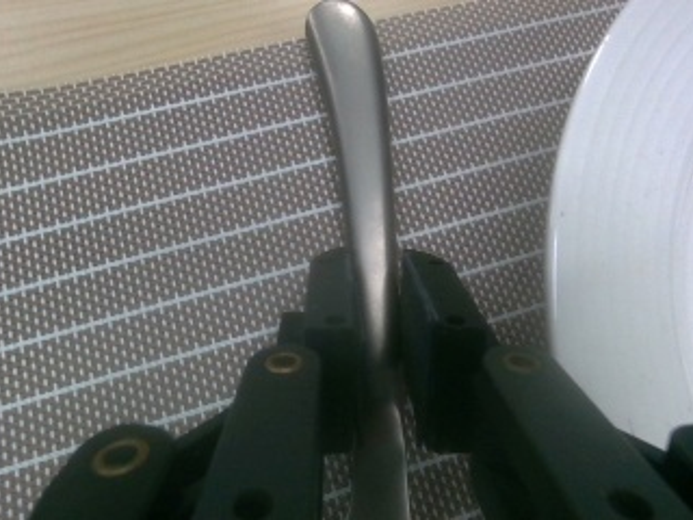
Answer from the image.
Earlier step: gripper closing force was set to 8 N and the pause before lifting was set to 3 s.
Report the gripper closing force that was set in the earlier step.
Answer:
8 N
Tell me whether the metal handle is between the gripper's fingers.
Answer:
Yes, the metal handle is between the gripper's fingers.
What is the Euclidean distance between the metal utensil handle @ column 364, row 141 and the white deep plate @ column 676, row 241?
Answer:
6.6 centimeters
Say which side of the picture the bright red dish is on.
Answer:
The dish is white, not bright red, and it is on the right side.
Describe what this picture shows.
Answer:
A dark gripper is positioned around a shiny metal handle above a woven mat with pale stripes, with part of a round white dish on the right and a light wooden surface at the top.
